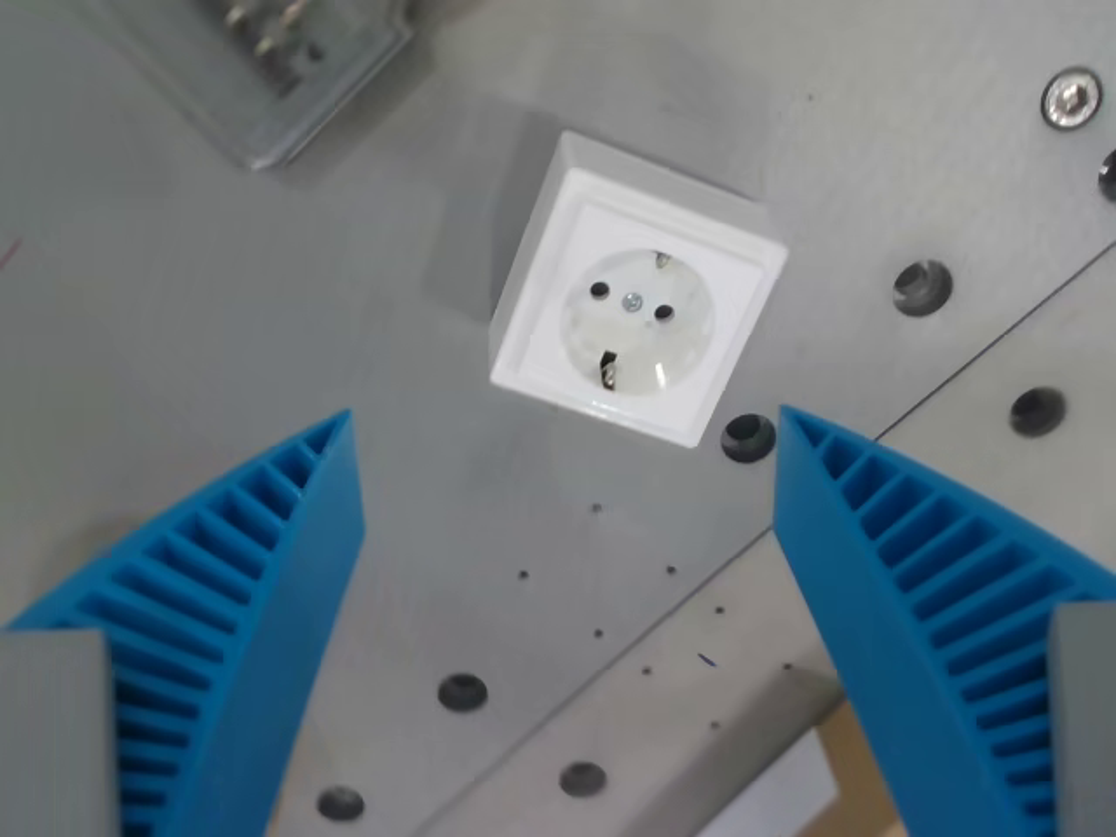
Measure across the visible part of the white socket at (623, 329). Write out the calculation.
Real size ~ 7.2 cm
Edges: (591, 414), (681, 176)
Apparent size = sqrt((681 - 591)**2 + (414 - 176)**2) = 254 px
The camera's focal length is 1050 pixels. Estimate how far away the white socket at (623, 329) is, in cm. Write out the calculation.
Distance from the camera = focal length * real size / apparent size = 1050 * 7.2 / 254 = 29.8 cm
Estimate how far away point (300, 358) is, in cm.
32.8
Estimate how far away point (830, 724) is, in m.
0.385
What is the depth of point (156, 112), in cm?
29.4
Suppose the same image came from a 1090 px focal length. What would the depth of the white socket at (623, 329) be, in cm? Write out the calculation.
Distance from the camera = focal length * real size / apparent size = 1090 * 7.2 / 254 = 30.9 cm
